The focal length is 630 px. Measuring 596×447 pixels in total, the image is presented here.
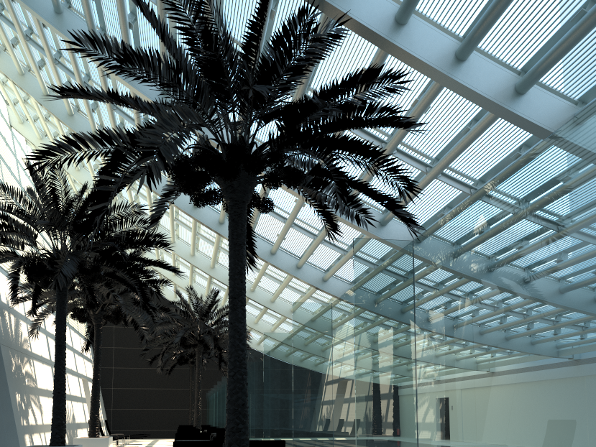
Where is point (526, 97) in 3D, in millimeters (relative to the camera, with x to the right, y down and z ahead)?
(3182, -1708, 9283)

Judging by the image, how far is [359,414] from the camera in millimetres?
4721

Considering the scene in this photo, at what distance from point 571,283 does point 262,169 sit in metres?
6.24

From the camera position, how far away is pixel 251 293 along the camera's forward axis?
26.3 meters

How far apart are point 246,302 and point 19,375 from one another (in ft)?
41.1

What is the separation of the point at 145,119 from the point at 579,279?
16289mm

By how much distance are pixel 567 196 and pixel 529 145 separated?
8.17 metres

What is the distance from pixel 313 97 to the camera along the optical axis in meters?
8.71

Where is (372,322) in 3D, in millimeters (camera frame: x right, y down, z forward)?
(593, 782, 4963)

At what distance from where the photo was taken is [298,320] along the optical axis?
25.4 feet

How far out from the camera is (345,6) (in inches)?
360

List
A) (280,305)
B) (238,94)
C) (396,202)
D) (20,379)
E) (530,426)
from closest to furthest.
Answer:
(530,426) < (238,94) < (396,202) < (20,379) < (280,305)

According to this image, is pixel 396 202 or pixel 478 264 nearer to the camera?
pixel 478 264

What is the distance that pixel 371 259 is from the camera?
5.12m

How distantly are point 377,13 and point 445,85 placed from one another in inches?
52.9

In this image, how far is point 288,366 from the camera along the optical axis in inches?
408

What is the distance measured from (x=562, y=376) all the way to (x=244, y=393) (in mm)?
5400

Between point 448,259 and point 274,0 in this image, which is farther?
point 274,0

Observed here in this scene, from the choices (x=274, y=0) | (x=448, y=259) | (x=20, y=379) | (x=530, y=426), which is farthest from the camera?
(x=20, y=379)

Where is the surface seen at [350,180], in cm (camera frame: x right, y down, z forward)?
(71, -56, 877)

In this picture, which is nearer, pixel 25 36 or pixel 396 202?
pixel 396 202

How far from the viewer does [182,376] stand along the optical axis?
36.9 meters

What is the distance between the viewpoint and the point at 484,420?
3729 millimetres
